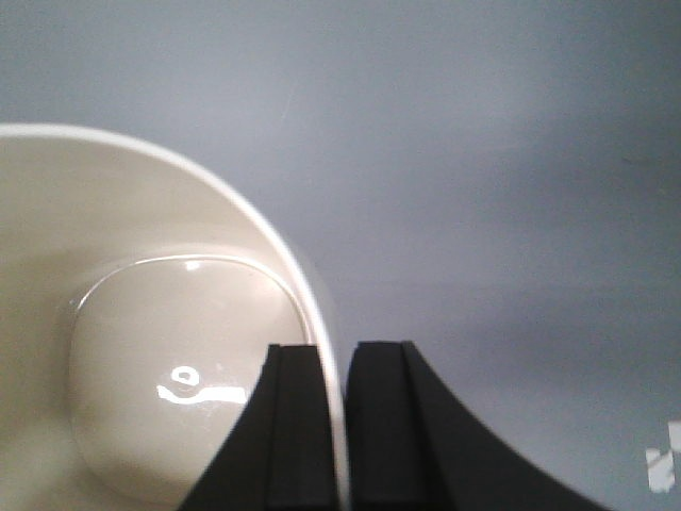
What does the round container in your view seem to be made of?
Smooth, glossy plastic

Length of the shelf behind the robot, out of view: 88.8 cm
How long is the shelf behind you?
The shelf behind me is 88.8 cm long.

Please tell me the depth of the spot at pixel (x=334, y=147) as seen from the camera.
1148 mm

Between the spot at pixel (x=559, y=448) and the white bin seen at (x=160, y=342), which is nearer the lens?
the white bin seen at (x=160, y=342)

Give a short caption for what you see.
Gripper at the rim of a pale round container

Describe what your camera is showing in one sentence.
A round, off-white container with light reflecting inside it sits at the left on a plain grey surface, with dark gripper fingers reaching in from the bottom edge.

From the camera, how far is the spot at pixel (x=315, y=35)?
1220 mm

